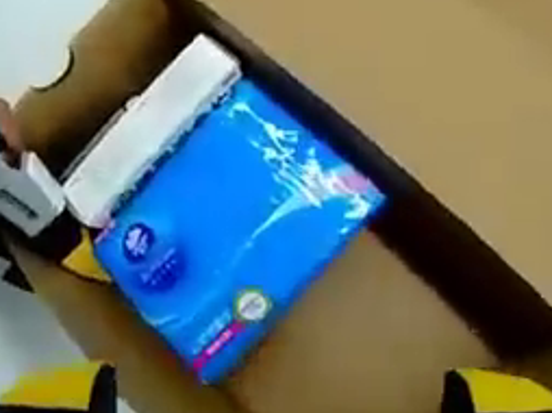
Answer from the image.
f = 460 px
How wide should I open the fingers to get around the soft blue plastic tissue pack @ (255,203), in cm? 12.3 cm
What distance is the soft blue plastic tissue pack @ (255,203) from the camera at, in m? 0.219 m
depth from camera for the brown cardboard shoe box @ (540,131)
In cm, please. 18.4 cm
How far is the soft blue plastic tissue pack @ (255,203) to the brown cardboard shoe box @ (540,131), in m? 0.140 m
